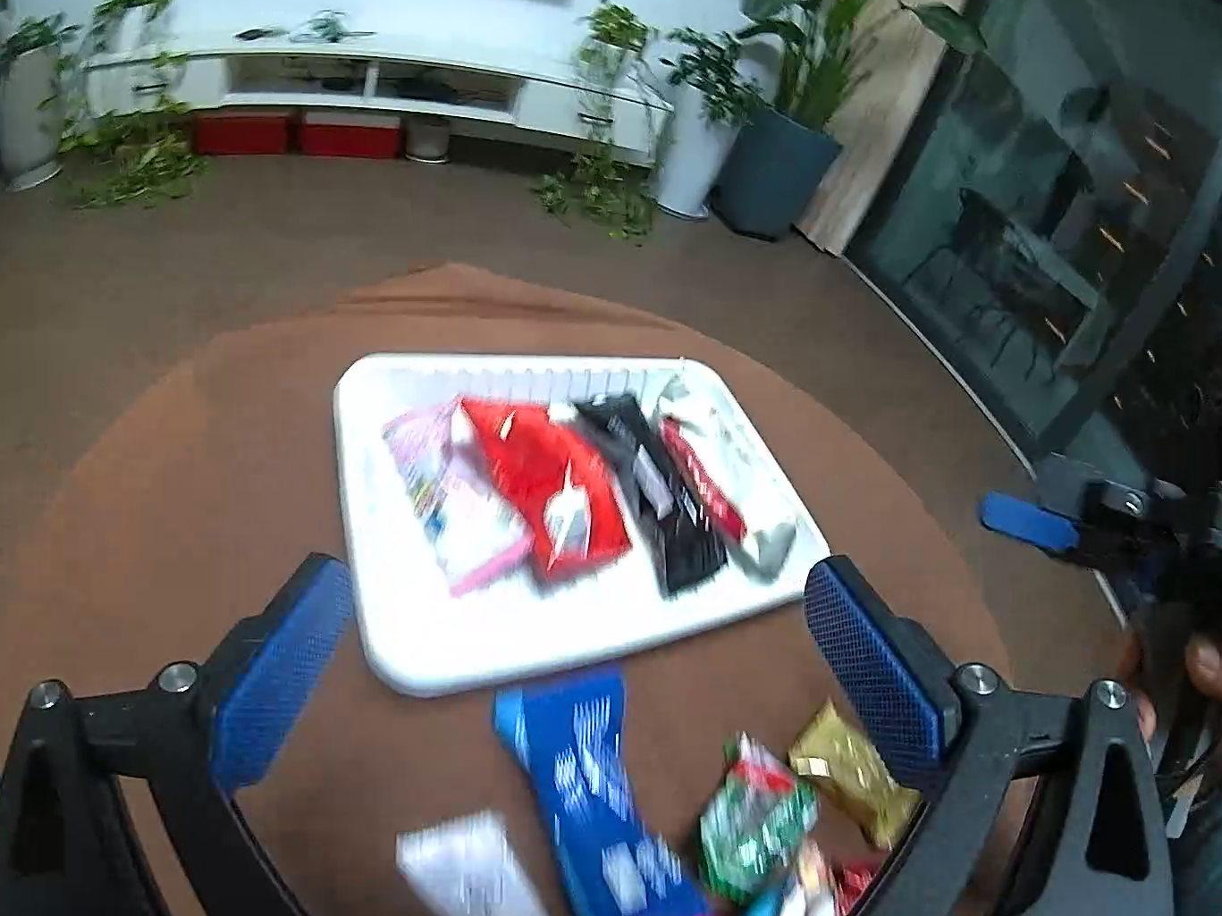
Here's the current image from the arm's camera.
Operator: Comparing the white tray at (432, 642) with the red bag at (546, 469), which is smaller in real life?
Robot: The red bag
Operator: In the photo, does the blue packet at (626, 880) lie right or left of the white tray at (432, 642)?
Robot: Right
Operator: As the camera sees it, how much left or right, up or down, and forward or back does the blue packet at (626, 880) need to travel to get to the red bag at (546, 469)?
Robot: Left: 3.9 cm; up: 17.8 cm; forward: 12.5 cm
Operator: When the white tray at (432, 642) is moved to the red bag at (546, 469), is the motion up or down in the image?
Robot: Up
